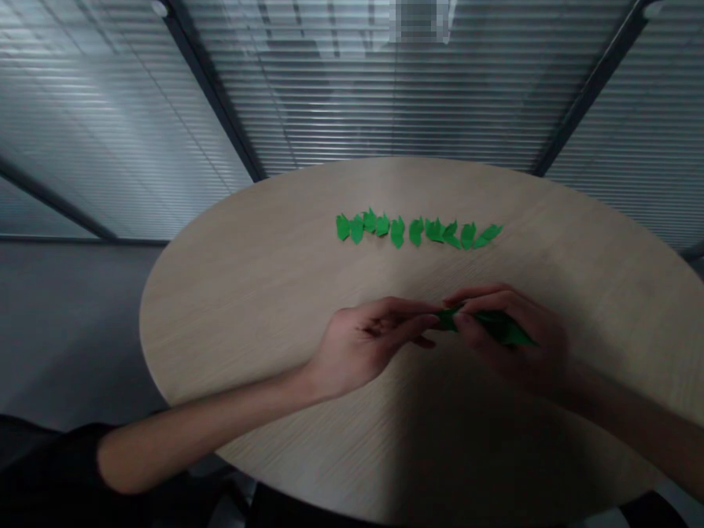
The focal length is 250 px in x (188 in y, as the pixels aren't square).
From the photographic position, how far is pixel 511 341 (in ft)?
0.586

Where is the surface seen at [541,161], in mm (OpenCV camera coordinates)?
(708, -512, 849)

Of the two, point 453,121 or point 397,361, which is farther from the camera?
point 453,121

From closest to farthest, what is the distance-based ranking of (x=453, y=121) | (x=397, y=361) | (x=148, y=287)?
(x=397, y=361) < (x=148, y=287) < (x=453, y=121)

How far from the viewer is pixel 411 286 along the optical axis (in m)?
0.342

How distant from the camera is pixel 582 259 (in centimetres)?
35.9

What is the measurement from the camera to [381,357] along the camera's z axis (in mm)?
194

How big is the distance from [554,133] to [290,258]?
107.2cm

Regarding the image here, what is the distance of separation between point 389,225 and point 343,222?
8.2 cm

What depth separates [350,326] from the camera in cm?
19.4

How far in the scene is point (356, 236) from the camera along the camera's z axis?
436mm

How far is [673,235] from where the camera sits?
1067 mm

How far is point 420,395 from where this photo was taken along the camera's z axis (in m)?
0.237

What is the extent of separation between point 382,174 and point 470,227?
1.170ft

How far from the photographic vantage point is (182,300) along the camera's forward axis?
1.180 feet

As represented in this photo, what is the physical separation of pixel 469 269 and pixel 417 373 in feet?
0.700

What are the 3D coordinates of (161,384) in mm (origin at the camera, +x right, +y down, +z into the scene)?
(-196, 168, 279)

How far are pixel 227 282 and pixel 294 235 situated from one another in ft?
0.492

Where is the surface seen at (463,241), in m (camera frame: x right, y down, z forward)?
(0.194, -0.052, 0.408)

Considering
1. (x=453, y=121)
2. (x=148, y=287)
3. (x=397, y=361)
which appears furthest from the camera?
(x=453, y=121)

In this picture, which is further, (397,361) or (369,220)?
(369,220)

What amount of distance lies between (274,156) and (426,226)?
34.81 inches
